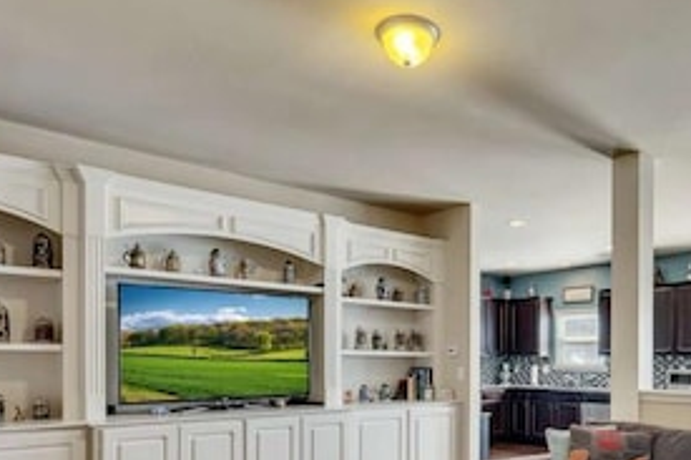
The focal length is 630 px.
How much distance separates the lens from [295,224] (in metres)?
4.82

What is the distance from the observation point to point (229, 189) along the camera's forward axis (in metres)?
4.89

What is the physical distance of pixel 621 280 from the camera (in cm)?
397

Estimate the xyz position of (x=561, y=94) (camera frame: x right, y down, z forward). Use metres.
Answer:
(1.12, -0.67, 3.26)

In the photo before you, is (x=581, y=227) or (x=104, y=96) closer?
(x=104, y=96)

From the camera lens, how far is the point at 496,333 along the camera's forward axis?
30.5ft

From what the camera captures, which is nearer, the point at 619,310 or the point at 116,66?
the point at 116,66

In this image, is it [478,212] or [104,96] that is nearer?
[104,96]

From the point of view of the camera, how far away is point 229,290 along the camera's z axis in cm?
456

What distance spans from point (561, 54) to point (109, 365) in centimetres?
308

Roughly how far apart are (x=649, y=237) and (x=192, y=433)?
323 cm

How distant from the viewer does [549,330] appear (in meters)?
9.05

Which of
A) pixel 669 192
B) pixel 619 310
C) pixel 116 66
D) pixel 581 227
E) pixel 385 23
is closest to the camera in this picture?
pixel 385 23

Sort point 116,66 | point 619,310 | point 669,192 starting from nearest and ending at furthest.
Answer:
point 116,66
point 619,310
point 669,192

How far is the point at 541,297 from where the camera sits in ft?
29.8

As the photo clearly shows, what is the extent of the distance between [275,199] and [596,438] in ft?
9.71

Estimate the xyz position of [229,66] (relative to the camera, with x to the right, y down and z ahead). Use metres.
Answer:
(-0.49, -0.71, 3.23)

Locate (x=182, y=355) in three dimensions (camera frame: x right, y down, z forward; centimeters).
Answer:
(-103, 85, 425)

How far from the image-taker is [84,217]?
4.00 m

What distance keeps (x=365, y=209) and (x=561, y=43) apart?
3007 mm

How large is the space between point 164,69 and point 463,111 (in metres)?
1.49

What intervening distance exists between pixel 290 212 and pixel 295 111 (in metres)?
1.22

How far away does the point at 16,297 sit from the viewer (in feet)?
13.3
